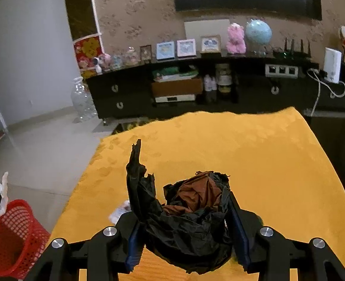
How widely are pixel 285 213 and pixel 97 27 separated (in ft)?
6.118

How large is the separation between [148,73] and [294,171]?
3.697 feet

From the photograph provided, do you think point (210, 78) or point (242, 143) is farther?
point (210, 78)

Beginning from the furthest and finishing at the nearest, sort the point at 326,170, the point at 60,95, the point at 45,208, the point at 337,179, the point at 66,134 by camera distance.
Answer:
the point at 60,95
the point at 66,134
the point at 45,208
the point at 326,170
the point at 337,179

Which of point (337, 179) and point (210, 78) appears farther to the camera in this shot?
point (210, 78)

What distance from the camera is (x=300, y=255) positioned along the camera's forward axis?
0.052 m

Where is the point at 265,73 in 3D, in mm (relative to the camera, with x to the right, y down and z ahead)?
(578, -440, 1009)

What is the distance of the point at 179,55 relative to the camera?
1120 mm

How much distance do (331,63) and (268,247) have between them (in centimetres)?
138.0

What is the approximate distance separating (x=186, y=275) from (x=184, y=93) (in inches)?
47.15

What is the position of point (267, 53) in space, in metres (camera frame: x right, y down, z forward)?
(0.629, -0.609, 1.034)

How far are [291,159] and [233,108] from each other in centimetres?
89.5

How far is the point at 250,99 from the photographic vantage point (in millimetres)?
1085

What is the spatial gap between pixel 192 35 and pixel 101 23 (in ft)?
2.837

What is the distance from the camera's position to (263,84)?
100.7 centimetres

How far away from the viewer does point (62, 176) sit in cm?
103.3

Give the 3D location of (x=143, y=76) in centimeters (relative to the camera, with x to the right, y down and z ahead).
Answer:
(-20.0, -43.5, 118.5)

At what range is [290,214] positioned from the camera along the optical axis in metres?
0.215

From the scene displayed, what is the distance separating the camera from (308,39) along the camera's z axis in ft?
3.605

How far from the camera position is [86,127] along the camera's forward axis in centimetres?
153.1

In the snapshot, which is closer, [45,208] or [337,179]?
[337,179]

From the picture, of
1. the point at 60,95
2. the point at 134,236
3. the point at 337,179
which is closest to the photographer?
the point at 134,236

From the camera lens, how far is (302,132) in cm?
36.3
